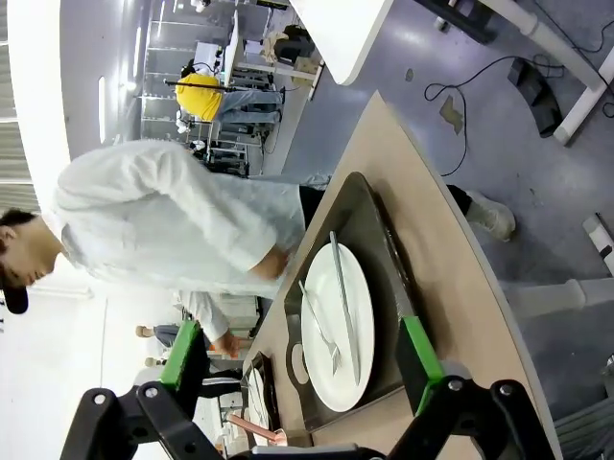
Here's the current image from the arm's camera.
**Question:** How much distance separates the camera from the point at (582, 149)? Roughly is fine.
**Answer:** 0.8 metres.

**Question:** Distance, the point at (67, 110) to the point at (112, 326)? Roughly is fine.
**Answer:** 3.6 metres.

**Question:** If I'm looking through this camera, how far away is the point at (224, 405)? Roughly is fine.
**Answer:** 4.3 metres.

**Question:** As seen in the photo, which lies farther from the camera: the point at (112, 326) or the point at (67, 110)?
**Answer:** The point at (112, 326).

